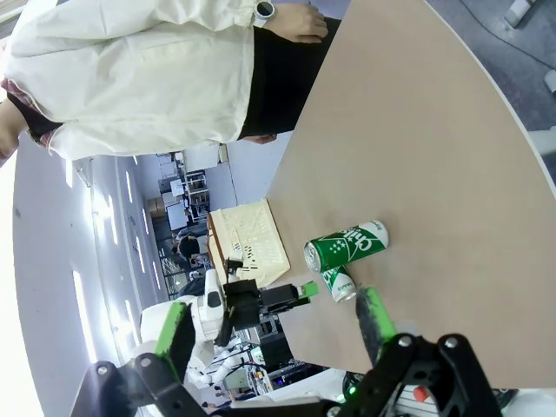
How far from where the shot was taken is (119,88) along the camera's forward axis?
0.554 m

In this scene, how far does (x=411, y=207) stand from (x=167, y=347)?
1.331ft

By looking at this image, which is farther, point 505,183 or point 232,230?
point 232,230

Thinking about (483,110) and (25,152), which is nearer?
(483,110)

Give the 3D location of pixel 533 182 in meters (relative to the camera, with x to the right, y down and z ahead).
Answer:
(0.254, -0.032, 0.240)

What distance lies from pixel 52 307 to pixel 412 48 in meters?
3.246

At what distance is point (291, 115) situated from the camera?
2.579ft

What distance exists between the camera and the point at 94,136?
62.2 centimetres

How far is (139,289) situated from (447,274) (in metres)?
5.423

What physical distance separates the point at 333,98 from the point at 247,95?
0.215 metres

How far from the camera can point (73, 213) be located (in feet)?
11.225

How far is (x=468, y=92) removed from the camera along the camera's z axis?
11.35 inches

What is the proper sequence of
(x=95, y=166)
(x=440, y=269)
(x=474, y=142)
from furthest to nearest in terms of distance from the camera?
(x=95, y=166) > (x=440, y=269) > (x=474, y=142)

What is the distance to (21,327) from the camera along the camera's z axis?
1.743m

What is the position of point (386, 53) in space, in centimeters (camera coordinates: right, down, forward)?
(15.3, -22.9, 38.9)

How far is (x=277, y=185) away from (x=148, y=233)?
16.371 ft

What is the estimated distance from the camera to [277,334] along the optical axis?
10.664 ft

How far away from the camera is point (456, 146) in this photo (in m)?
0.328

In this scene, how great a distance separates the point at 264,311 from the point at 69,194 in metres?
3.923

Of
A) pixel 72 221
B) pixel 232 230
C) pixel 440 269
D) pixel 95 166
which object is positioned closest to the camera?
pixel 440 269

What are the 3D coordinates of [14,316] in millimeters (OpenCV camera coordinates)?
(-1996, 772, 1680)

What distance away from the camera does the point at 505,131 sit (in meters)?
0.259

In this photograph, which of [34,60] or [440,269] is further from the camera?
[34,60]
